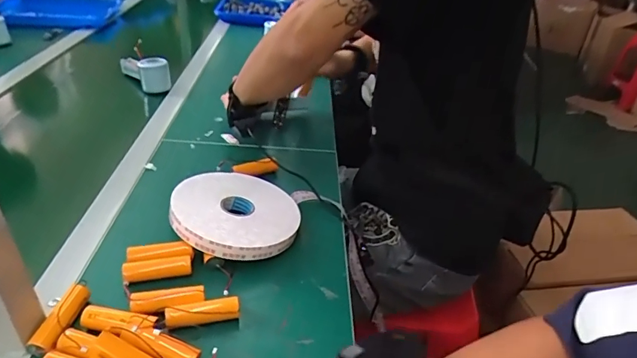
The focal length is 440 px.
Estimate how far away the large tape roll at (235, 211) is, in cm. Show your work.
Endpoints: (169, 201), (299, 227)
True size ≈ 16.7 cm
Apparent size = √((299 − 169)² + (227 − 201)²) = 133 px
Distance from the camera = focal length × true size / apparent size = 440 × 16.7 / 133 = 55.2 cm
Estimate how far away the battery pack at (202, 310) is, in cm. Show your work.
Endpoints: (164, 319), (240, 306)
True size ≈ 7.6 cm
Apparent size = √((240 − 164)² + (319 − 306)²) = 77 px
Distance from the camera = focal length × true size / apparent size = 440 × 7.6 / 77 = 43.4 cm
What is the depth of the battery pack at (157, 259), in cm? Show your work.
Endpoints: (122, 266), (193, 256)
True size ≈ 8.0 cm
Apparent size = √((193 − 122)² + (266 − 256)²) = 72 px
Distance from the camera = focal length × true size / apparent size = 440 × 8.0 / 72 = 48.9 cm
